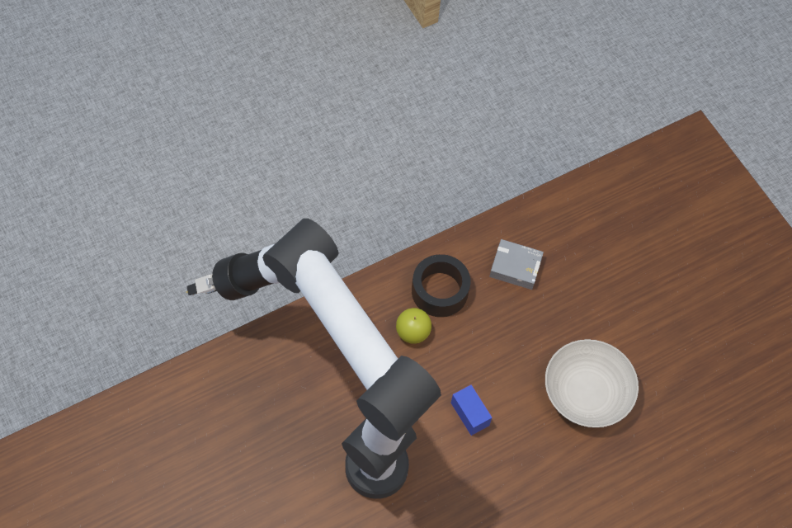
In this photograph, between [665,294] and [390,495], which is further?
[665,294]

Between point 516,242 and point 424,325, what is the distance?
0.911 ft

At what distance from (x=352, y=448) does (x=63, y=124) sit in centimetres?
189.3

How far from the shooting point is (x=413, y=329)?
7.311 ft

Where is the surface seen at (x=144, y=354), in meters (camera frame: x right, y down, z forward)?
(-0.654, 0.235, 3.216)

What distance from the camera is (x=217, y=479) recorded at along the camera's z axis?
214.5cm

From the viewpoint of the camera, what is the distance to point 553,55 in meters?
3.70

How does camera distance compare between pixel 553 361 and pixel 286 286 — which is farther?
pixel 553 361

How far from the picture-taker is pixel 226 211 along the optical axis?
341.6 centimetres

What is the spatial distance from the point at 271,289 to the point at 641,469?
1.40 m

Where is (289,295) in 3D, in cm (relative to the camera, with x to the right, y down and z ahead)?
(-28.6, 8.5, 330.9)

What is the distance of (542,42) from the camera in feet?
12.21

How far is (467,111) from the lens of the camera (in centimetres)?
359.9

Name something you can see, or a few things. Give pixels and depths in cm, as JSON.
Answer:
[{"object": "bowl", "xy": [591, 383], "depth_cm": 225.1}]

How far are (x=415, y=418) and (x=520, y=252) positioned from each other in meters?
0.65

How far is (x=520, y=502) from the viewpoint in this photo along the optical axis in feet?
7.05

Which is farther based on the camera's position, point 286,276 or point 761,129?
point 761,129

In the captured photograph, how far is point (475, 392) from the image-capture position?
2192mm
